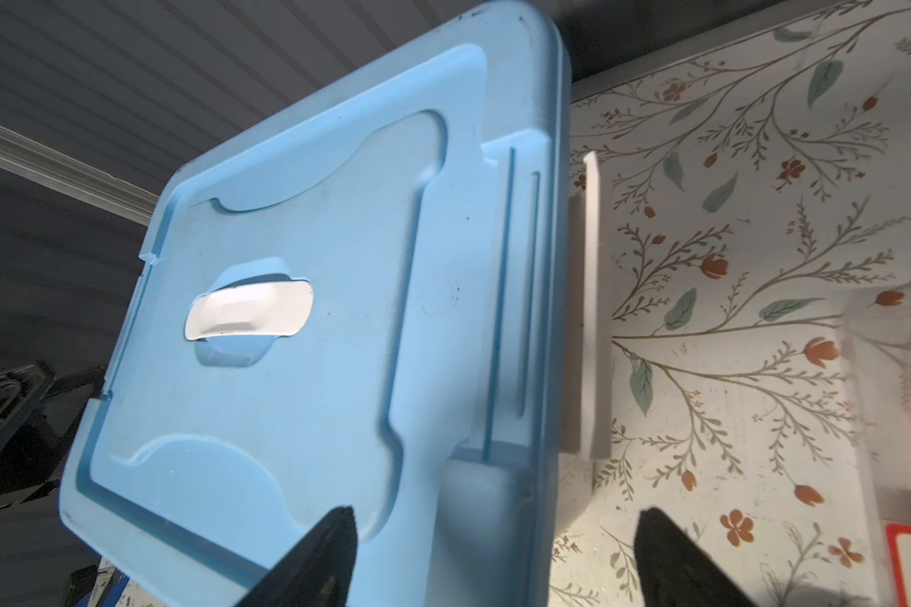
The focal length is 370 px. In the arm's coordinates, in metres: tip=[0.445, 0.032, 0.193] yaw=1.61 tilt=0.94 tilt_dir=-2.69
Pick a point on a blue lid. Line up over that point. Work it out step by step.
Blue lid: pixel (335, 356)
Going straight down, the gripper lands at: (492, 528)
Gap right in the image ≈ -0.069 m
Gap up in the image ≈ 0.053 m
Image right, in the arm's axes = (cos(yaw), sin(yaw)) = (cos(1.61), sin(1.61)) = (-0.039, 0.999)
Image up, in the arm's axes = (-sin(yaw), cos(yaw)) = (-0.999, -0.039)
Move = gap right × image right + gap up × image up = -0.069 × (-0.039, 0.999) + 0.053 × (-0.999, -0.039) = (-0.050, -0.071) m
New position = tip + move = (0.445, 0.032) + (-0.050, -0.071) = (0.395, -0.039) m
Length of the move = √((-0.050)² + (-0.071)²) = 0.087 m
Already lined up (within 0.02 m)? 0.087 ≥ 0.02, so no
